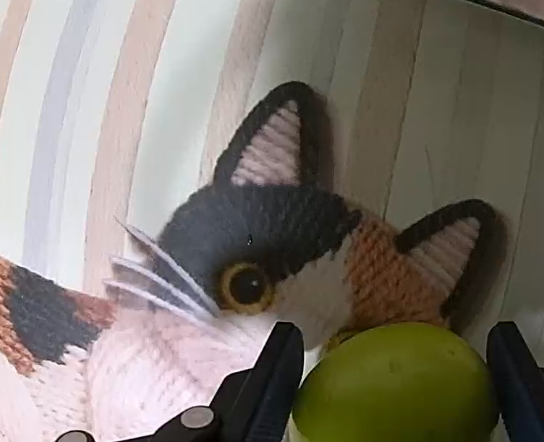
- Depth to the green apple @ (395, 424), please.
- approximately 3.3 inches
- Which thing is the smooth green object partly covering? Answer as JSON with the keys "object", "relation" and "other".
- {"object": "smooth green object", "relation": "partly covering", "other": "knitted-looking cat"}
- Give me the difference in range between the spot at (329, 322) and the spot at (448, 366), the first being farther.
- approximately 1.7 inches
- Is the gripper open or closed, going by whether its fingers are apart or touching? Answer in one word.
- Open
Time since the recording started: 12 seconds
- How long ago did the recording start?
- The recording started 12 seconds ago.
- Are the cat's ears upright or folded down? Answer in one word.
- Upright
